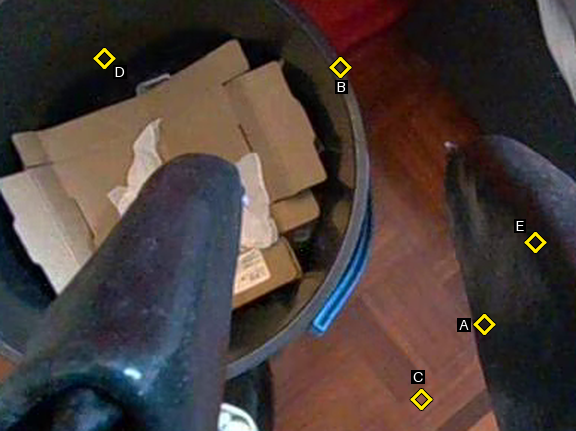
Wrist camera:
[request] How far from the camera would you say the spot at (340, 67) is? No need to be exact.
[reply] 417 millimetres
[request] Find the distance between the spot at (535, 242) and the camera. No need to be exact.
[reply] 67 millimetres
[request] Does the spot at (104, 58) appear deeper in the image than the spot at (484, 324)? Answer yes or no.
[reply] Yes
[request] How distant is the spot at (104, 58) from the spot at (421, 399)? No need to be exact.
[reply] 481 millimetres
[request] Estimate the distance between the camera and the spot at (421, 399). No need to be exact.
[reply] 667 millimetres
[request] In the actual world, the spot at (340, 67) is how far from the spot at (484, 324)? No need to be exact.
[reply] 356 millimetres
